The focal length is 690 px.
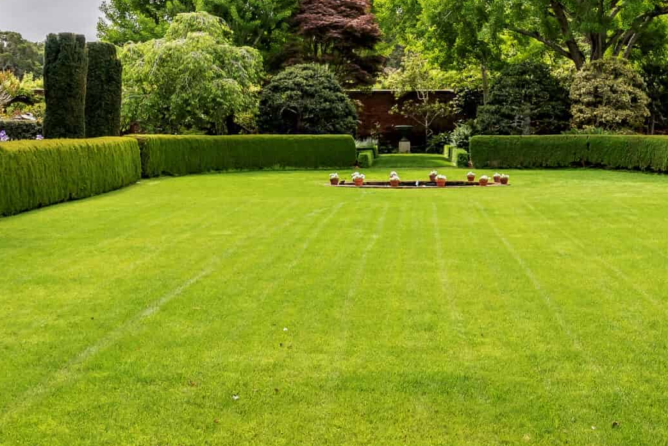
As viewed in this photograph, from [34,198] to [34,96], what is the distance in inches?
639

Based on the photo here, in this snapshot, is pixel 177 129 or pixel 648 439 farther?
pixel 177 129

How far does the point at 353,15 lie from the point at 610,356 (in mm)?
30627

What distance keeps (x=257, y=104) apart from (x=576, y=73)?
1113 centimetres

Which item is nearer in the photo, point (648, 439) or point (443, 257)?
point (648, 439)

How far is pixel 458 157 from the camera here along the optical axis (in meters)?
21.4

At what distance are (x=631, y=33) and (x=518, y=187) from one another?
1179cm

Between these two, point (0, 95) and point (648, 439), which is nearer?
point (648, 439)

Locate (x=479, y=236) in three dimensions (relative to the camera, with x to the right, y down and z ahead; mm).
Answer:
(1867, 133, 8646)

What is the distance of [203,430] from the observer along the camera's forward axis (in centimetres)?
350

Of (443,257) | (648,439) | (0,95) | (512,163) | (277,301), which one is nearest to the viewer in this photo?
(648,439)

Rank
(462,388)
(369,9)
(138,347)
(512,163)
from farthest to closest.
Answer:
1. (369,9)
2. (512,163)
3. (138,347)
4. (462,388)

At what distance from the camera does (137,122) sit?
24779 mm

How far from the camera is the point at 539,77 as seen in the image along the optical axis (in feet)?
72.8

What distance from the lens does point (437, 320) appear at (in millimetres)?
5116

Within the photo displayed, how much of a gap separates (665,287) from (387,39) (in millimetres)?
23520

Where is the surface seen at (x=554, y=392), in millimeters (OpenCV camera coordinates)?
(1192, 875, 3740)

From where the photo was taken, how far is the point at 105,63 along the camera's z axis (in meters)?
19.1

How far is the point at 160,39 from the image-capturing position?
84.6 feet

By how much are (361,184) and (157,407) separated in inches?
476

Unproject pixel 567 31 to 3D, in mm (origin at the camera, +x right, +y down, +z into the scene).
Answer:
(8342, -6804, 22757)

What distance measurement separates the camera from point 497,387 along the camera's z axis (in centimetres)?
384

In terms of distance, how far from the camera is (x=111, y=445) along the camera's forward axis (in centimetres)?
340
